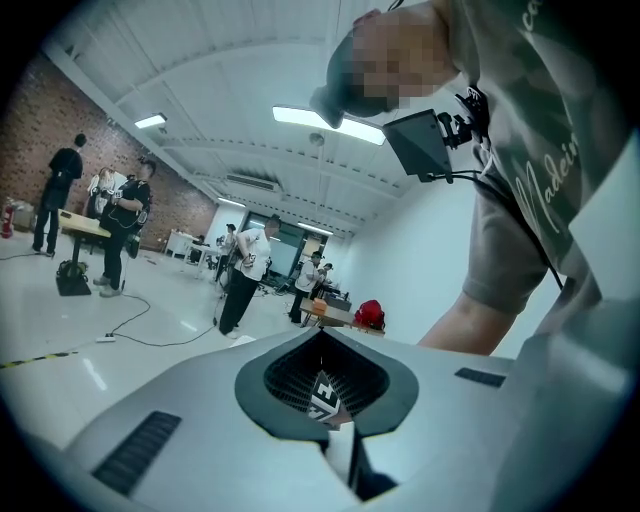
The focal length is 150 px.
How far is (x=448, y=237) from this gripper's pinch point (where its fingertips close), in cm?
146.8

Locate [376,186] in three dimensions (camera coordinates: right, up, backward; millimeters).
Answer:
(939, 1140, -2320)

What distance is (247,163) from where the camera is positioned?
2853mm

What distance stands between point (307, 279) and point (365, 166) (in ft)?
7.325

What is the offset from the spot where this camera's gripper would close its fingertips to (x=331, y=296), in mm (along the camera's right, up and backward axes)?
(235, -804, -2979)

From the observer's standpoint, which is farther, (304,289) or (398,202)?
(304,289)

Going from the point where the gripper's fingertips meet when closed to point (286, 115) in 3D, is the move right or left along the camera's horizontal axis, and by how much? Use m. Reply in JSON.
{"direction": "left", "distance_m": 0.336}

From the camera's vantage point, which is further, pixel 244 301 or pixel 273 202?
pixel 273 202

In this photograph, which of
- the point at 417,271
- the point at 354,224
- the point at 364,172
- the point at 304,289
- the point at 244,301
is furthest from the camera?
the point at 354,224

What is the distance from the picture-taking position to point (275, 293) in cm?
444.7

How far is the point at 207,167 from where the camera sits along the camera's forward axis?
319.7cm

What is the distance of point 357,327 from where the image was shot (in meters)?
1.495

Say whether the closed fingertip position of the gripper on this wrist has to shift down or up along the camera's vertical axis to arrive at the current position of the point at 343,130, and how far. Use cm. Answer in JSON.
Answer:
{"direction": "up", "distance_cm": 124.7}

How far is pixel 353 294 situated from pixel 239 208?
4.167m

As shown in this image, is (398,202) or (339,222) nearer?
(398,202)

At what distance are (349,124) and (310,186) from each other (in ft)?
7.115

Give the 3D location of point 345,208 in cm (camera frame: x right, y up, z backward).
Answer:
(64.9, 118.0, -372.7)

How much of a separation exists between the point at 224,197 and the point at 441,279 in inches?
216.42

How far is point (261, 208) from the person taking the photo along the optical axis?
4432 millimetres

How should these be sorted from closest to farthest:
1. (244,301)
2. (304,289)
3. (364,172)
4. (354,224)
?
(244,301)
(364,172)
(304,289)
(354,224)

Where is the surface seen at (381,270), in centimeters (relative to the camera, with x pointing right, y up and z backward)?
(91.8, -22.9, -217.2)

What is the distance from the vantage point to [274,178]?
10.660 feet

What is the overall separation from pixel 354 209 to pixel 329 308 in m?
2.608

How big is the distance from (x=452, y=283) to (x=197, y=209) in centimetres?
601.4

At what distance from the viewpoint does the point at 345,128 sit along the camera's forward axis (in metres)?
1.184

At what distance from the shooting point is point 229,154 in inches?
102.26

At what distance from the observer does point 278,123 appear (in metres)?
1.703
